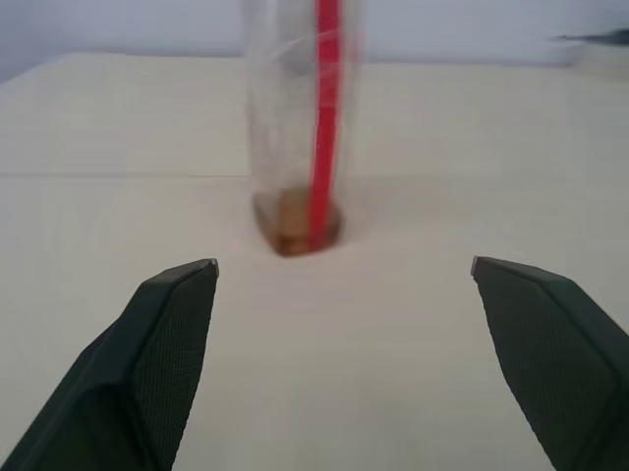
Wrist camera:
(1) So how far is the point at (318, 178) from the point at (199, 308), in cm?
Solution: 12 centimeters.
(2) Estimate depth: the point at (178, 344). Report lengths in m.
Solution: 0.07 meters.
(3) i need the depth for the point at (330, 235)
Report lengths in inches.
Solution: 9 inches.
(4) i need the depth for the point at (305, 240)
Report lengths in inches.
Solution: 8 inches.
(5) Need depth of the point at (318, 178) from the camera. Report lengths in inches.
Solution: 8 inches.
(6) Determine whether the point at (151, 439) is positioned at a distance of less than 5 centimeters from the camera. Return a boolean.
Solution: False
